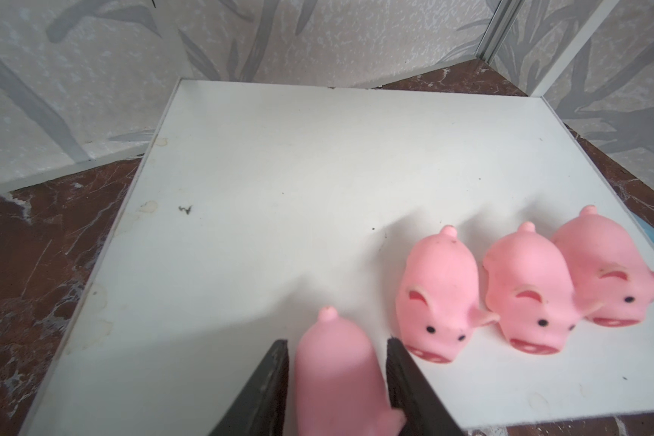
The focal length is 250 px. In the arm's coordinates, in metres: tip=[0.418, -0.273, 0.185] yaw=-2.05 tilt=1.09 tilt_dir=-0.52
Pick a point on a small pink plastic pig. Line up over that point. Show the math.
Small pink plastic pig: pixel (441, 315)
Where the gripper would land: (335, 355)
Offset right in the picture: about 0.037 m
Offset up in the picture: about 0.010 m
Picture right, in the arm's axes = (cos(yaw), sin(yaw)) = (cos(-2.05), sin(-2.05)) = (-0.461, -0.887)
Picture up, in the arm's axes = (-sin(yaw), cos(yaw)) = (0.887, -0.461)
Move = offset right * picture right + offset up * picture up = 0.037 * (-0.461, -0.887) + 0.010 * (0.887, -0.461) = (-0.008, -0.037) m
New position = tip + move = (0.418, -0.273) + (-0.008, -0.037) = (0.410, -0.310) m
Length of the move = sqrt((-0.008)^2 + (-0.037)^2) = 0.038 m
Lined up to begin with (within 0.02 m)? 0.038 >= 0.02, so no
